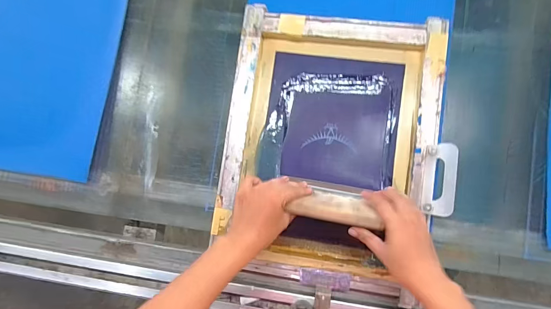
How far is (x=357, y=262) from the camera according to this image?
0.573m

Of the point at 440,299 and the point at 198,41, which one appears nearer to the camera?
the point at 440,299

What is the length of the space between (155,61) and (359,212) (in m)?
0.495

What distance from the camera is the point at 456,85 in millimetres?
583

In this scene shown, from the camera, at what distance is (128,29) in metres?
0.699

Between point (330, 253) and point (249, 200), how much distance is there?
205 millimetres

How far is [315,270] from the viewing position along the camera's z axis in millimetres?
569

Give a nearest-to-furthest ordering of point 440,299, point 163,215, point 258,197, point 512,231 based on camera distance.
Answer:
point 440,299 → point 258,197 → point 512,231 → point 163,215

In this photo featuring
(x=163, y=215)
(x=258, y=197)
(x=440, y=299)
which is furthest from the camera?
(x=163, y=215)

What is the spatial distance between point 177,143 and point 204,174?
0.085m

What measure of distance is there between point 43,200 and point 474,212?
0.815 m

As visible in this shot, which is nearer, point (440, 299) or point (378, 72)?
point (440, 299)

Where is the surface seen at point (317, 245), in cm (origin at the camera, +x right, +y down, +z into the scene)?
(7.7, 16.6, 60.4)

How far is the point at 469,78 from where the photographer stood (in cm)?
58.2

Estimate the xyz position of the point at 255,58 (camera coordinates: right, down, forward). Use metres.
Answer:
(-0.036, -0.178, 0.631)

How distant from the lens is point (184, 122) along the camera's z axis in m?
0.674

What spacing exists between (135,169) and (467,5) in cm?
69.6

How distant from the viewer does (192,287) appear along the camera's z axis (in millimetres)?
412

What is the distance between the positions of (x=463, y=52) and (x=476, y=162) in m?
0.202

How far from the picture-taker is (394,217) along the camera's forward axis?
464 millimetres

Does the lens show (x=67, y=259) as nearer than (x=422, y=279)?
No

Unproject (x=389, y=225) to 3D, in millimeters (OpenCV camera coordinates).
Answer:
(161, 101, 463)

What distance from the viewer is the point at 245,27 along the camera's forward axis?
2.093ft
